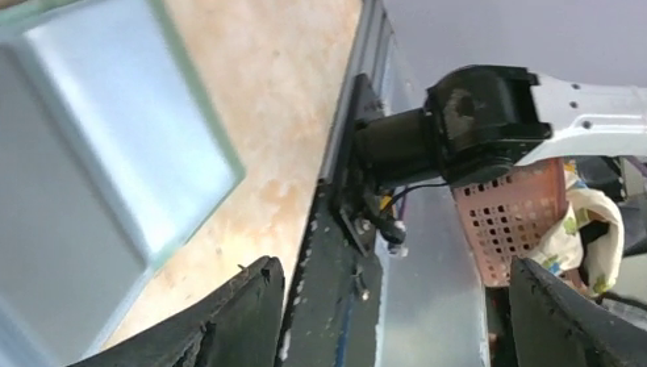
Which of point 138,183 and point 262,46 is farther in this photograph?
point 262,46

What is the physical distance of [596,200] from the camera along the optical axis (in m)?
0.847

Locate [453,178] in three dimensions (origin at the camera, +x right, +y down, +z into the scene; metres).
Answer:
(0.105, -0.004, 0.450)

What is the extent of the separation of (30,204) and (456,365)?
61.1 cm

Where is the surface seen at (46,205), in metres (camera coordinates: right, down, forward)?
(-0.083, 0.007, 0.183)

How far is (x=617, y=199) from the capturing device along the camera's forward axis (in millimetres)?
966

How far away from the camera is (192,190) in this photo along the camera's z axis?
0.818 ft

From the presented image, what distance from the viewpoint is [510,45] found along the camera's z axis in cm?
74.6

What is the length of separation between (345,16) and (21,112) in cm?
43.9

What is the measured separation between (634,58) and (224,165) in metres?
0.666

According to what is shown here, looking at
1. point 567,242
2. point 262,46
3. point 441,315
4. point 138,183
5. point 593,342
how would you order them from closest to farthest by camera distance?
point 593,342, point 138,183, point 262,46, point 441,315, point 567,242

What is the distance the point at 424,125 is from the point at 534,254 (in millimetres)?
494

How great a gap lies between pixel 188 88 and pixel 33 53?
73 mm

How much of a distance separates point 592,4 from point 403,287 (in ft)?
1.450

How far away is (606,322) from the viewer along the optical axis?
9.2cm

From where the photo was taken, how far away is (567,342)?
0.309ft

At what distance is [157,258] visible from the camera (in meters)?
0.224

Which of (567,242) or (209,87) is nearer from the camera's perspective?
(209,87)

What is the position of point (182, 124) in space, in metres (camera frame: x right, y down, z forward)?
(-0.059, -0.025, 0.251)

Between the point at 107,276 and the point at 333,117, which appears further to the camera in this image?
the point at 333,117

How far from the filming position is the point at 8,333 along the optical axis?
163mm

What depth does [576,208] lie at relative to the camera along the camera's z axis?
2.789 ft

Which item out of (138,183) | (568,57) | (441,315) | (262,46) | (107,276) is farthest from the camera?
(568,57)
